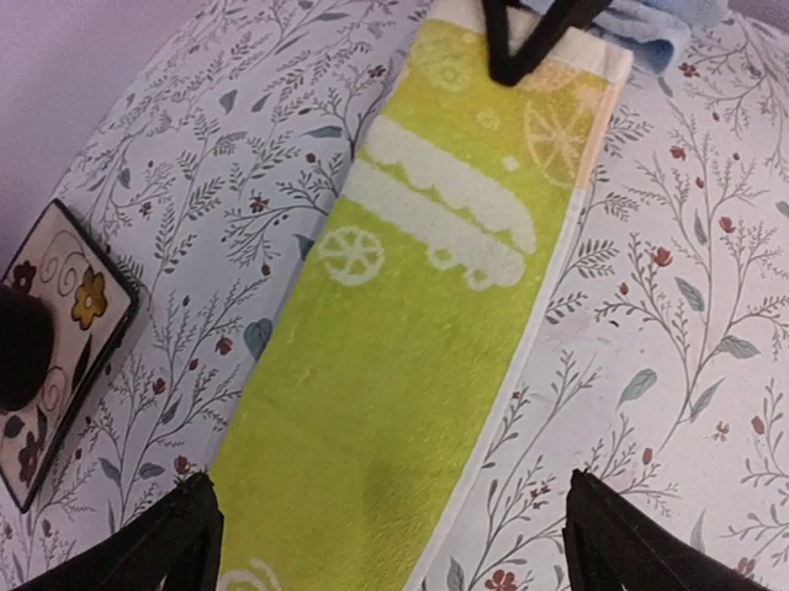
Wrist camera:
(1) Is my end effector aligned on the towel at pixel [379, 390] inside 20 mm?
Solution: No.
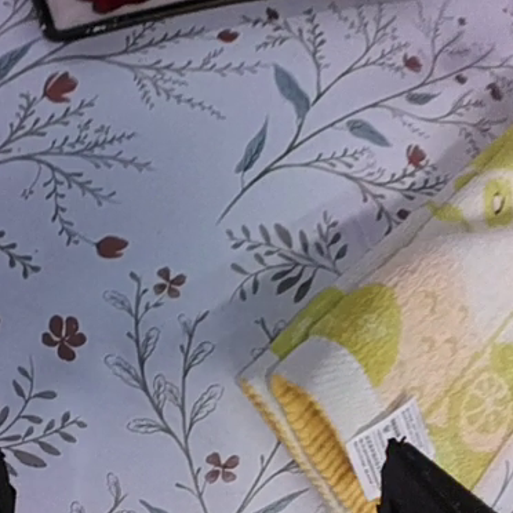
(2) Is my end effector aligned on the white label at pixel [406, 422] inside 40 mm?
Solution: No.
